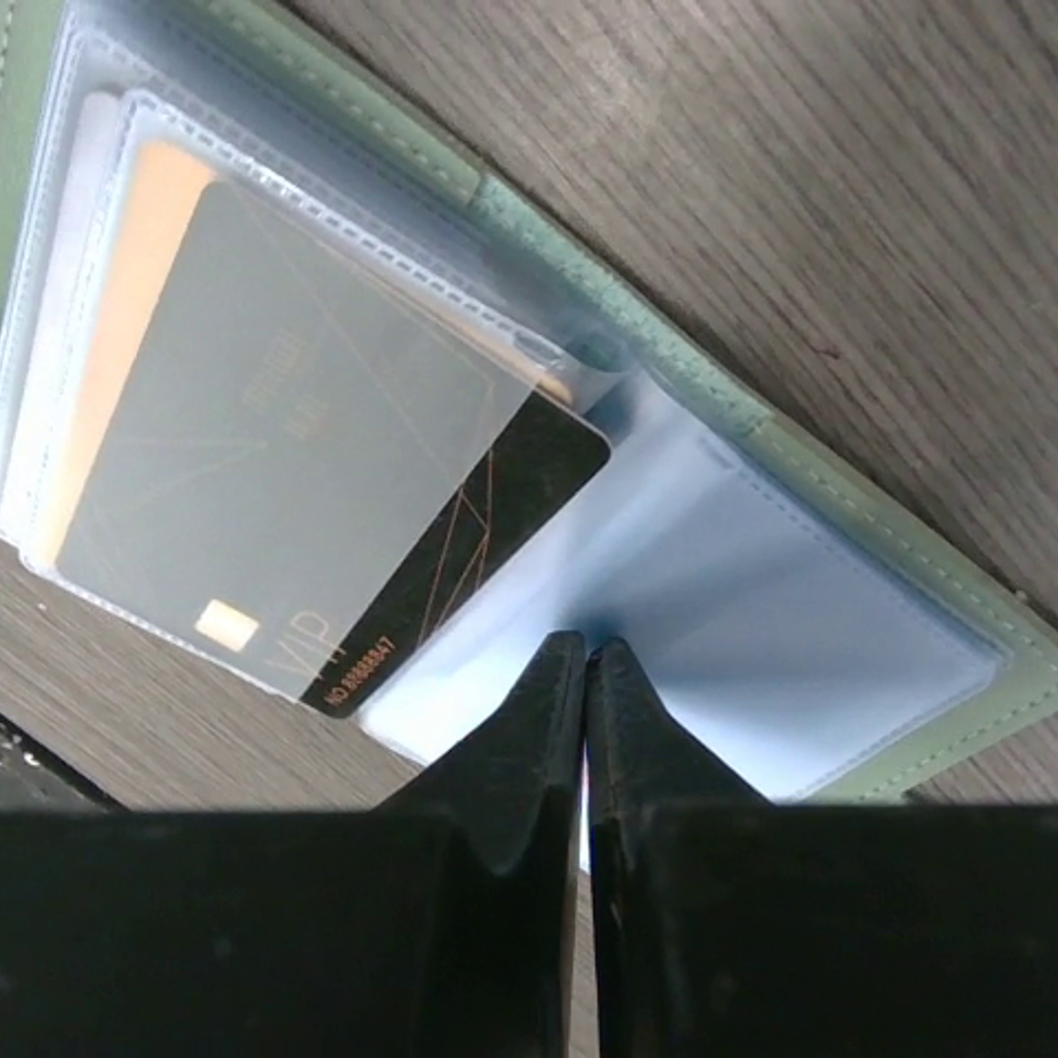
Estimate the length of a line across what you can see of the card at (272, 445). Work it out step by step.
Actual size ≈ 6.0 cm
Edge pixels: (89, 346), (497, 568)
Size in the image = √((497 - 89)² + (568 - 346)²) = 464 px
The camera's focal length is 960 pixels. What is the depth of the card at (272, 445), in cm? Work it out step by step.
Distance from the camera = focal length × actual size / size in the image = 960 × 6.0 / 464 = 12.4 cm
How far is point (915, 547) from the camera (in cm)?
12.4
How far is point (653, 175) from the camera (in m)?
0.106
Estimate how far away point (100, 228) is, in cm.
11.0
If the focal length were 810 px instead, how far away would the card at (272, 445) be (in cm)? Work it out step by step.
Distance from the camera = focal length × actual size / size in the image = 810 × 6.0 / 464 = 10.5 cm
